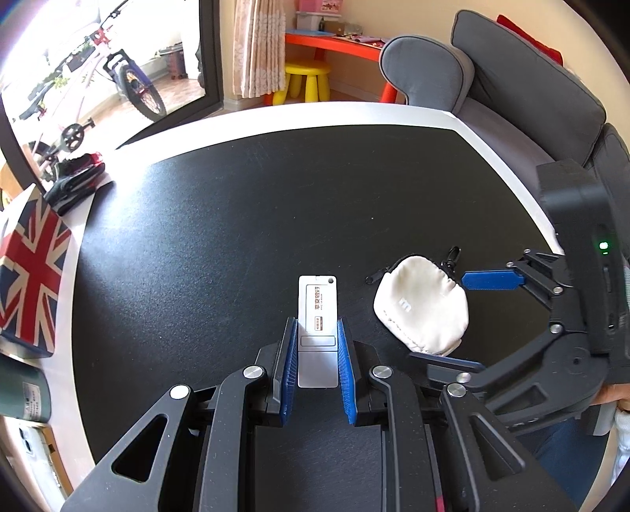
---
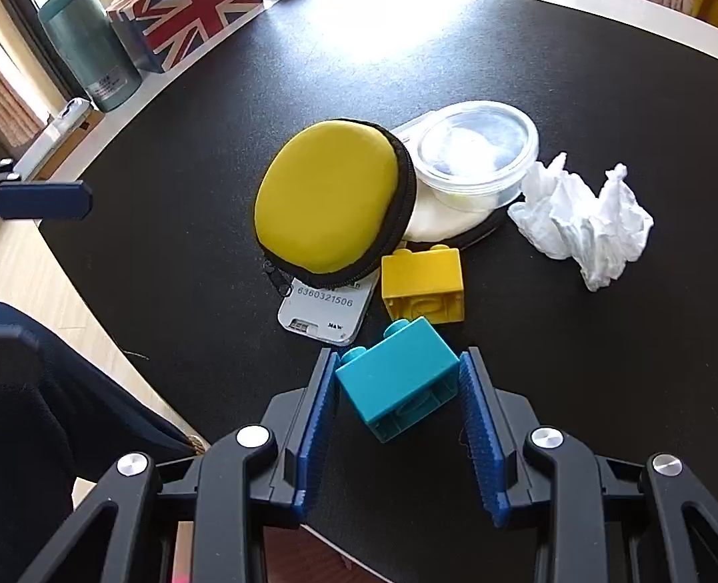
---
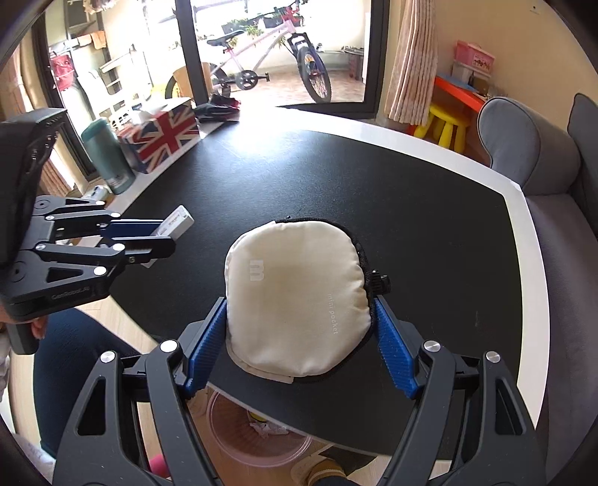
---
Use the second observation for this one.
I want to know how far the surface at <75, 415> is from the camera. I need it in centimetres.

27.4 centimetres

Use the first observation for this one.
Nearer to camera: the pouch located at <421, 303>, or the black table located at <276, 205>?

the pouch

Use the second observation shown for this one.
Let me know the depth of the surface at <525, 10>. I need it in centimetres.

28.8 centimetres

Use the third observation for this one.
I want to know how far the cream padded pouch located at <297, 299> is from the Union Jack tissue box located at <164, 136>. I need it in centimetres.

45.5 centimetres

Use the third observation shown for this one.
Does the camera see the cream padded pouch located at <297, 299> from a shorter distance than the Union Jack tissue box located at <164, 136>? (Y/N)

Y

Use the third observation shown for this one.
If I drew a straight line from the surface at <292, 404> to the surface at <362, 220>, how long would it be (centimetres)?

22.4 centimetres

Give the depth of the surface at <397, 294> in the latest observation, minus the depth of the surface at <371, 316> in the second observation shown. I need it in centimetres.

3.5 centimetres

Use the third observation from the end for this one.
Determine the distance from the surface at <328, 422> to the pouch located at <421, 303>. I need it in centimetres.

11.1 centimetres

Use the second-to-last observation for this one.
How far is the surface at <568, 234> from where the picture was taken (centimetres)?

14.1 centimetres

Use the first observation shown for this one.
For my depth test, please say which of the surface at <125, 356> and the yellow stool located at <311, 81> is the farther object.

the yellow stool located at <311, 81>

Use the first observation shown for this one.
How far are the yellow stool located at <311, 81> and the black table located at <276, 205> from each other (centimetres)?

117.5 centimetres

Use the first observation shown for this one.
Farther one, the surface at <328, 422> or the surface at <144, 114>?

the surface at <144, 114>

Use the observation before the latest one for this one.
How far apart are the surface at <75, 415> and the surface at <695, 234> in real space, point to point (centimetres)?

45.2 centimetres

